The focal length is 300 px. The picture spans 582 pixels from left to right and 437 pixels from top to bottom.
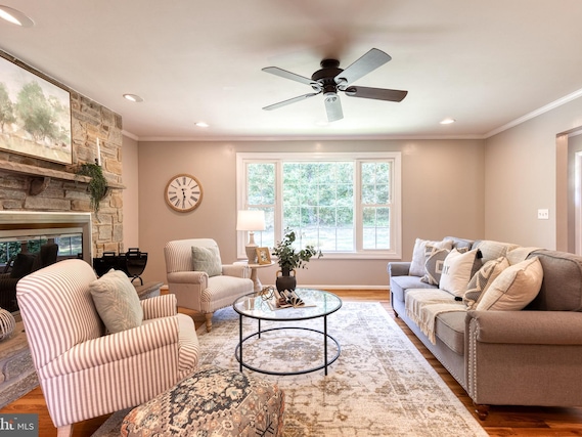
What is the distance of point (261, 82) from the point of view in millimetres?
2734

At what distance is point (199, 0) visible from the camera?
66.9 inches

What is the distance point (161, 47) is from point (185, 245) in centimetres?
211

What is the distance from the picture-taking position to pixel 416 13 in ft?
5.93

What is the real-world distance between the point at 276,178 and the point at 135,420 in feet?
12.6

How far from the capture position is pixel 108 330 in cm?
166

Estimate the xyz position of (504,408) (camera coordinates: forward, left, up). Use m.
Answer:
(1.80, -1.30, -1.15)

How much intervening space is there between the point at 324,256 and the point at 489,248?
2.47 meters

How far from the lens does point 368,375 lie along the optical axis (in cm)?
216

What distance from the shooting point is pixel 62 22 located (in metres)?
1.90

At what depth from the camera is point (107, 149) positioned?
11.4 ft

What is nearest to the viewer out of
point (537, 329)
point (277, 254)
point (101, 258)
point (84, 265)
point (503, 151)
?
point (537, 329)

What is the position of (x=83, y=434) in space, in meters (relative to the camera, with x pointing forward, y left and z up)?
(1.65, 1.13, -1.18)

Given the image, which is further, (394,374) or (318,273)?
(318,273)

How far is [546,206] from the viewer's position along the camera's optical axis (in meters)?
3.46

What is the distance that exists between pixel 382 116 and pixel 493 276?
7.70ft

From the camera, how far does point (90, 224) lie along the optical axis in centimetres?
313

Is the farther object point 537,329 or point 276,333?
point 276,333

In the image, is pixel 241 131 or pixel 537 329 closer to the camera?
pixel 537 329

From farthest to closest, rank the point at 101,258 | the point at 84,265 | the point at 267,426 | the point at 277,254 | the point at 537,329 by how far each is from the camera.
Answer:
the point at 101,258 > the point at 277,254 > the point at 84,265 > the point at 537,329 > the point at 267,426

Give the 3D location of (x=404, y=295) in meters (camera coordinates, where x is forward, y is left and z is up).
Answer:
(2.90, -1.11, -0.75)

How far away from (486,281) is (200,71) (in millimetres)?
2745

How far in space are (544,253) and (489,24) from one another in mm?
1529
